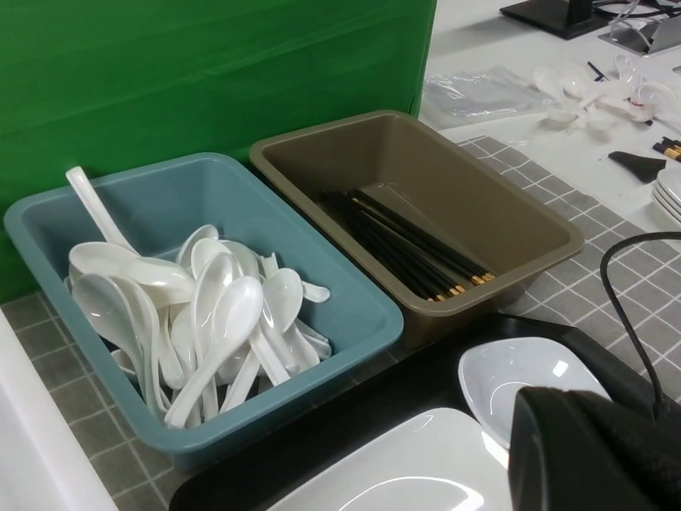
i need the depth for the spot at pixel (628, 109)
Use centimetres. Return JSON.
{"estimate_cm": 106.4}

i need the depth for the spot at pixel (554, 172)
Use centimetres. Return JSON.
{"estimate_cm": 90.5}

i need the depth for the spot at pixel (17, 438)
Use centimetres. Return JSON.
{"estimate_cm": 35.7}

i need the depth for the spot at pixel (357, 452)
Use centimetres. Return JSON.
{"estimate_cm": 49.6}

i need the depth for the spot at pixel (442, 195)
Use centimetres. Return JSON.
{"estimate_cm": 76.1}

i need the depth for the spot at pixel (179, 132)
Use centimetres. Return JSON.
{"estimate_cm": 63.0}

